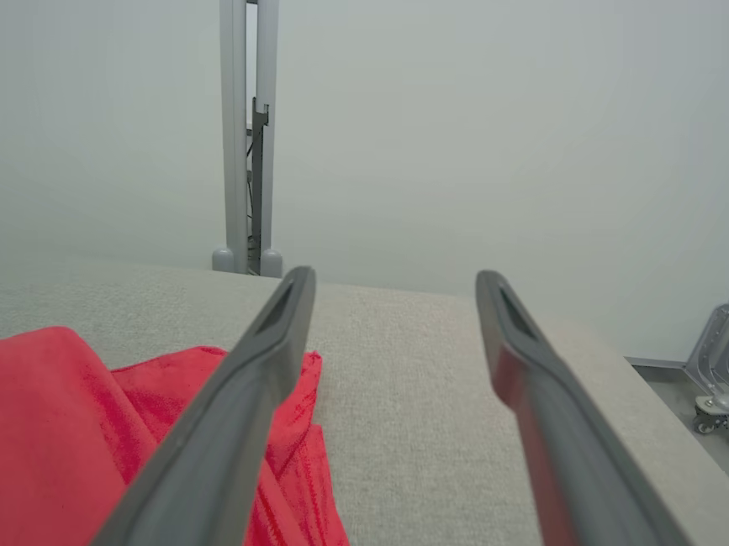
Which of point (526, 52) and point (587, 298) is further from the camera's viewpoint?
point (587, 298)

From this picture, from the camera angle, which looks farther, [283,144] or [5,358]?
[283,144]

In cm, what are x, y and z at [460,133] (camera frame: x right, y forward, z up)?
(16.6, 70.8, 23.9)

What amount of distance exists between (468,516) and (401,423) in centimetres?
7.3

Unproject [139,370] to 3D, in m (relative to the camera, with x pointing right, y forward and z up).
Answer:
(-0.140, 0.267, -0.061)

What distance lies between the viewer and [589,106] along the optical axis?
680 millimetres

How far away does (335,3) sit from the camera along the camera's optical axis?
0.639m

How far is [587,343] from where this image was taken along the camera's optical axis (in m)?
0.419

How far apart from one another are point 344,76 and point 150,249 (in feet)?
1.518

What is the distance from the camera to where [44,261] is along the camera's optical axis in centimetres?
43.9

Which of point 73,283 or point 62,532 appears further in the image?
point 73,283

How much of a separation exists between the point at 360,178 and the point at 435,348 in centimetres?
45.6

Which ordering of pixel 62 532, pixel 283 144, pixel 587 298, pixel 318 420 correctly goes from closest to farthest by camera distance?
1. pixel 62 532
2. pixel 318 420
3. pixel 283 144
4. pixel 587 298

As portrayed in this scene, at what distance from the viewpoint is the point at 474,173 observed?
73.3cm

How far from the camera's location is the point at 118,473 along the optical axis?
0.673ft

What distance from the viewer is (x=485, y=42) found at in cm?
65.0

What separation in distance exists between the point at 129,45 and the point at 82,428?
0.647m

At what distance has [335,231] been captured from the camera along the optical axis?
78.6 cm

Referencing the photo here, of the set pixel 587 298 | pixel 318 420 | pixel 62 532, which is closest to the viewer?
pixel 62 532

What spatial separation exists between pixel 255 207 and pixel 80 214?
30.1 centimetres

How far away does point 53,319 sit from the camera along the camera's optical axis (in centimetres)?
33.9

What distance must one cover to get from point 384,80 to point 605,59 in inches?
14.28

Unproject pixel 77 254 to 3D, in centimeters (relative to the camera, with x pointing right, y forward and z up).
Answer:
(-52.4, 80.2, 3.3)
